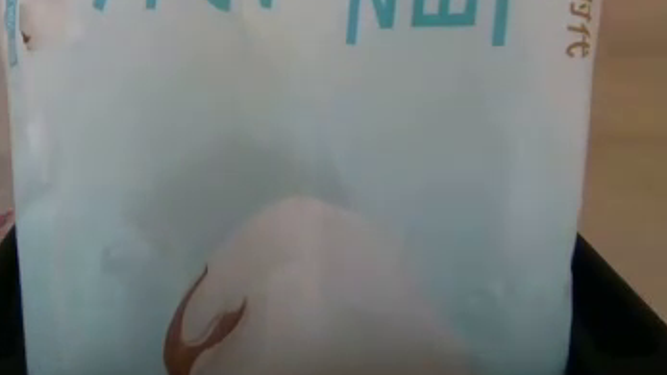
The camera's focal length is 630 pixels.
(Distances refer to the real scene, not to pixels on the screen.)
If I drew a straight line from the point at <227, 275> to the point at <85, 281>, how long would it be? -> Best guess: 0.017 meters.
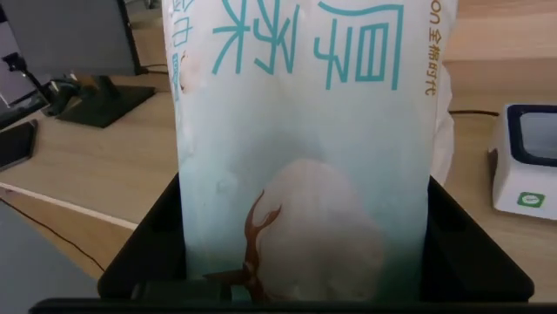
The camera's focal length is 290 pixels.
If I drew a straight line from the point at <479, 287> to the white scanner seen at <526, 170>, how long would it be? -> Best guess: 0.260 meters.
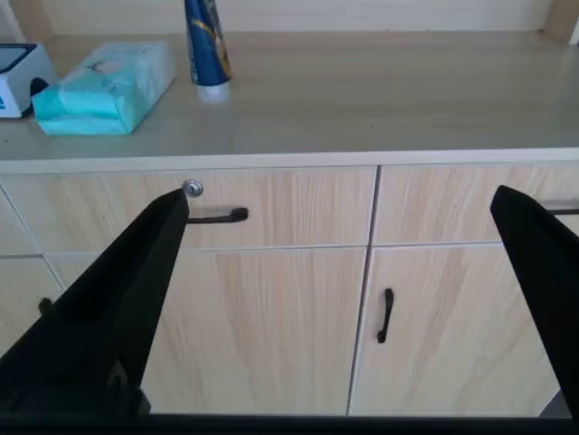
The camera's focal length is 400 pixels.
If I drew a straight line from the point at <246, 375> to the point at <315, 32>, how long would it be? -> Best guess: 0.719 meters.
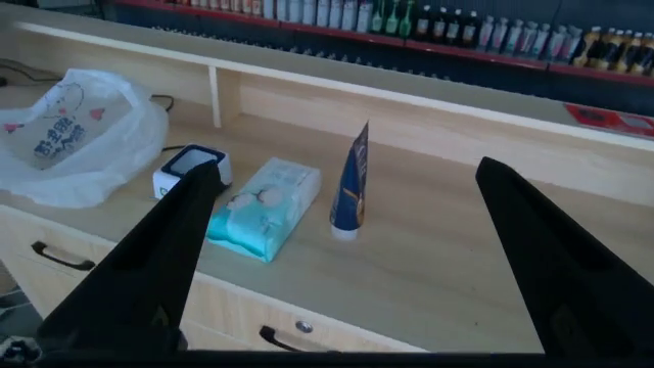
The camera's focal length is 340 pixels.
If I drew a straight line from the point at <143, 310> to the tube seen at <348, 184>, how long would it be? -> Best guess: 0.426 meters.
